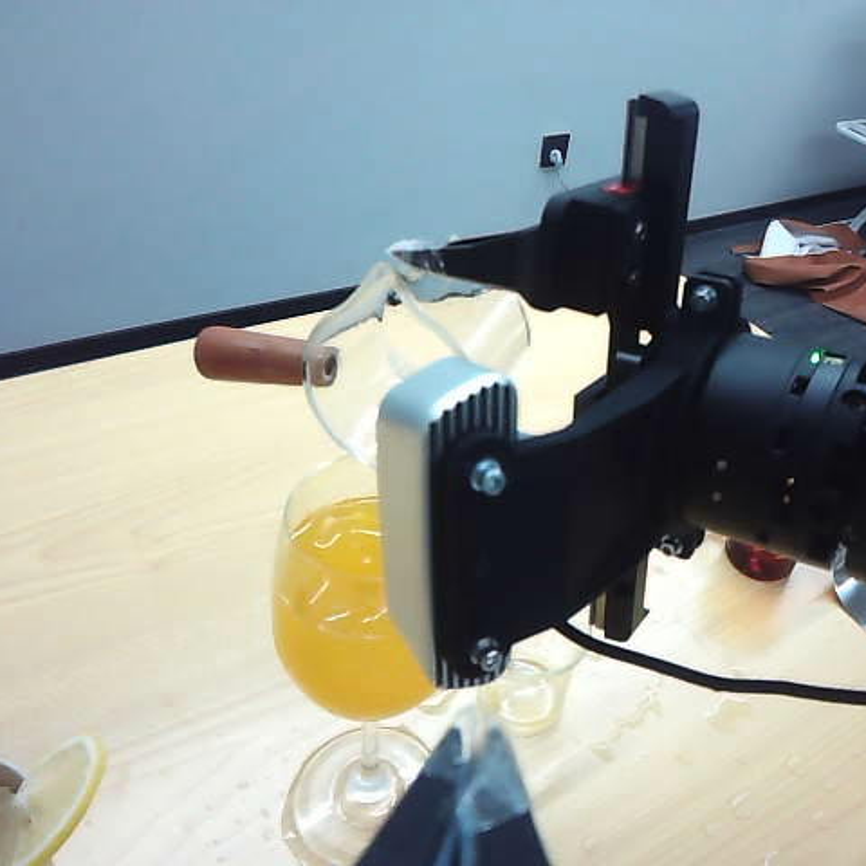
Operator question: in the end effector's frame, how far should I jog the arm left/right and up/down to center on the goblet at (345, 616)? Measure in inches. Left by 2.5 in, down by 4.5 in
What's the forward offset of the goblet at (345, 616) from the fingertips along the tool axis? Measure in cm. 15.4 cm
